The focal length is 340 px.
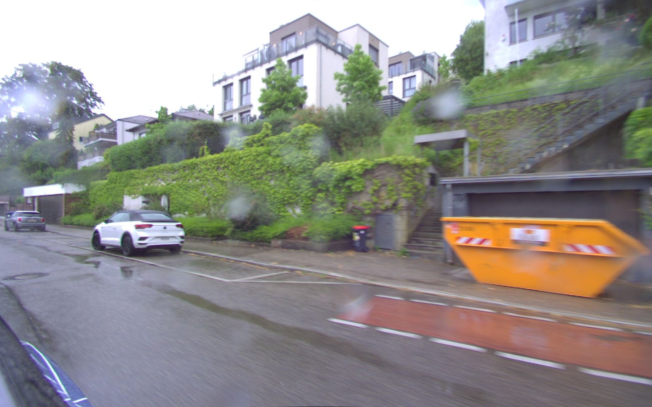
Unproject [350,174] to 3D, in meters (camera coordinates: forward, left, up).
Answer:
(12.44, -1.10, 1.01)

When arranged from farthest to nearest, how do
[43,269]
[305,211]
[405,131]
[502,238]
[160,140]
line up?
[160,140] > [405,131] > [305,211] > [43,269] > [502,238]

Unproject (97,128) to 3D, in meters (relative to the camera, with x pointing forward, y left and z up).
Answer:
(63.40, 41.71, 13.51)

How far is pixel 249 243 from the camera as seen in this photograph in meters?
13.0

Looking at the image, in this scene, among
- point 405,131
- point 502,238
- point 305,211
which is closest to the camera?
point 502,238

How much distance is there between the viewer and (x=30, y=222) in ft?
77.0

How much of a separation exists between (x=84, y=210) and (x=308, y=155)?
2458cm

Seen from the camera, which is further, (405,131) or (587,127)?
(405,131)

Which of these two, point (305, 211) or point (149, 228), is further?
point (305, 211)

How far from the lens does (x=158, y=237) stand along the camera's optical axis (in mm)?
10916

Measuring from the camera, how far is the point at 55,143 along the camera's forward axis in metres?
55.8

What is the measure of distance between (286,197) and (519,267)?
9414mm

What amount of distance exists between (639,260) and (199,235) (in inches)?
585

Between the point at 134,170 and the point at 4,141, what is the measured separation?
67.9m

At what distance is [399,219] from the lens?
11348 millimetres

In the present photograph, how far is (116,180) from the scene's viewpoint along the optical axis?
26.8 meters

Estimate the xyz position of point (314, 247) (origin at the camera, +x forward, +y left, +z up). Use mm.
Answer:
(10902, 193, -1426)

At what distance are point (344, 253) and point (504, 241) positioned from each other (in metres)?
4.91

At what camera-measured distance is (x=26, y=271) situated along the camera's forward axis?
8229mm

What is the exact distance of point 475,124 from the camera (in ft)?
51.8

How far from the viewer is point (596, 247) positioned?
6.23 meters

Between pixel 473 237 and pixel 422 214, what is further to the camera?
pixel 422 214

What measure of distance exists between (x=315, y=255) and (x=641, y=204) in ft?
26.8
